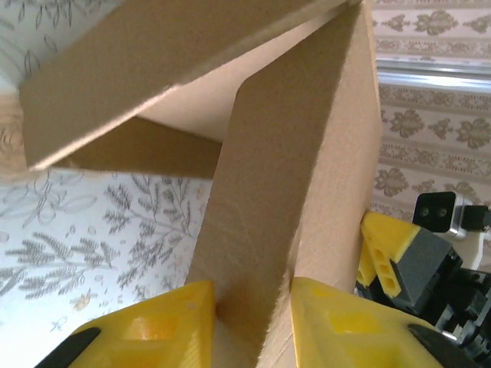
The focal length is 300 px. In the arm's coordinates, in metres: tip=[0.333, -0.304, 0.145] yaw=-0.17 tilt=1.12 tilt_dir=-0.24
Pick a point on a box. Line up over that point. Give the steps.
Box: pixel (305, 165)
Going straight down, the gripper lands at: (241, 289)
Offset right in the picture ≈ 0.020 m
Offset up in the picture ≈ 0.037 m
Picture right, in the arm's axes = (cos(yaw), sin(yaw)) = (cos(-0.17), sin(-0.17)) = (0.986, -0.169)
Picture up, in the arm's axes = (-sin(yaw), cos(yaw)) = (0.169, 0.986)
Move = offset right · picture right + offset up · picture up = 0.020 · (0.986, -0.169) + 0.037 · (0.169, 0.986) = (0.026, 0.033) m
New position = tip + move = (0.333, -0.304) + (0.026, 0.033) = (0.359, -0.271) m
Distance to move = √(0.026² + 0.033²) = 0.042 m
Lined up before moving (within 0.02 m)? 0.042 ≥ 0.02, so no
